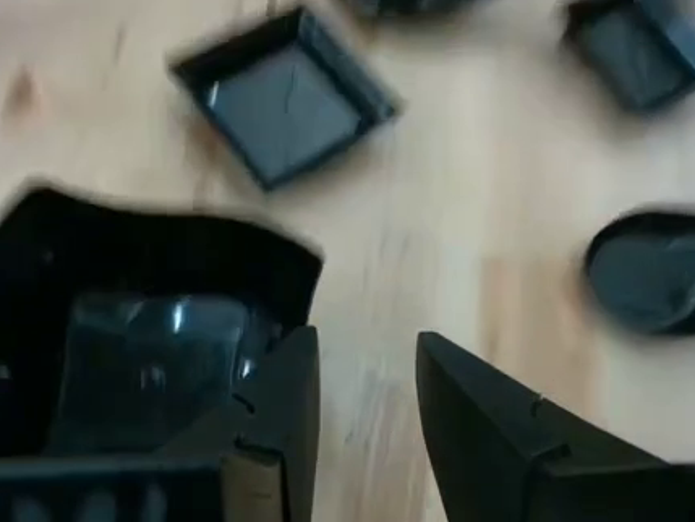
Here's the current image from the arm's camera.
The distance from the spot at pixel column 237, row 211 to the larger square plate seen at column 80, row 321 is 63 mm.
Measured point to point, the spot at pixel column 225, row 136 and the spot at pixel column 434, row 190 are 78 mm apart.
The distance of the spot at pixel column 266, row 242 from the spot at pixel column 397, row 399 is about 68 mm.
Along the camera's viewing axis, the spot at pixel column 564, row 10 is 224 mm out.
The spot at pixel column 666, row 333 and the spot at pixel column 564, row 10 are 138 mm apart.
